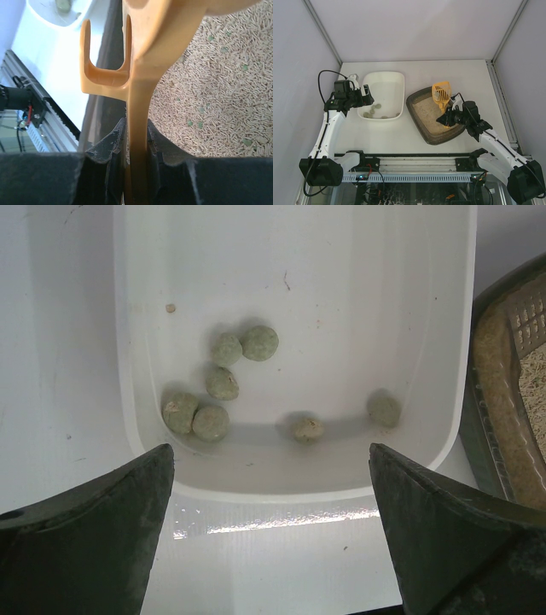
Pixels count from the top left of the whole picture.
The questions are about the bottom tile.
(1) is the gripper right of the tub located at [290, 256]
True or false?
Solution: false
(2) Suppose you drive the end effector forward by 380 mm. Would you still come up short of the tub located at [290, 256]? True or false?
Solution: false
